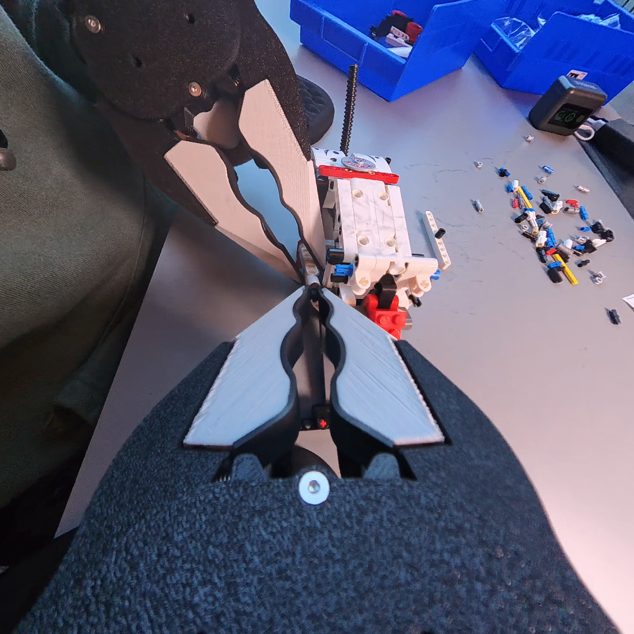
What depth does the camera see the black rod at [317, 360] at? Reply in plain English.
It's about 0.197 m away.
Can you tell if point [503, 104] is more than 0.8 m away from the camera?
No
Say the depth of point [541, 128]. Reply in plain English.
The camera is 0.445 m from point [541, 128].
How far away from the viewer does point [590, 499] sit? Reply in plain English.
Around 0.188 m.
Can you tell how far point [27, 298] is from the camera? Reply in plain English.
I'd estimate 0.135 m.
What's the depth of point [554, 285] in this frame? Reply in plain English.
Depth: 0.283 m.
